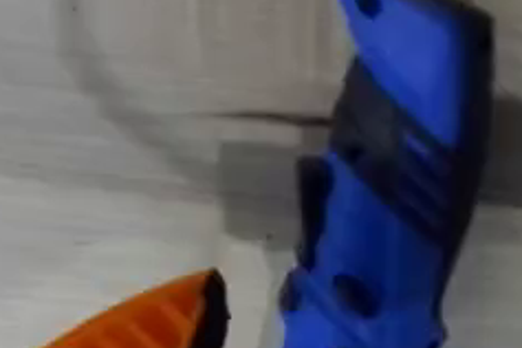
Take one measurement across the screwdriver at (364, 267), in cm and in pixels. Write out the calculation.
Physical size ≈ 4.7 cm
Opposite edges: (298, 253), (446, 286)
Size in pixels = sqrt((446 - 298)^2 + (286 - 253)^2) = 152 px
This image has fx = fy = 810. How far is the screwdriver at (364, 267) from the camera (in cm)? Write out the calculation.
Distance = focal length * physical size / size in pixels = 810 * 4.7 / 152 = 25.0 cm
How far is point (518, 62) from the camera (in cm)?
25.2
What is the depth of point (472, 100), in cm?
22.3
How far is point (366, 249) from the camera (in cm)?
23.9
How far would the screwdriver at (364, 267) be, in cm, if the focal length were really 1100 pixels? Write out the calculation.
Distance = focal length * physical size / size in pixels = 1100 * 4.7 / 152 = 34.0 cm
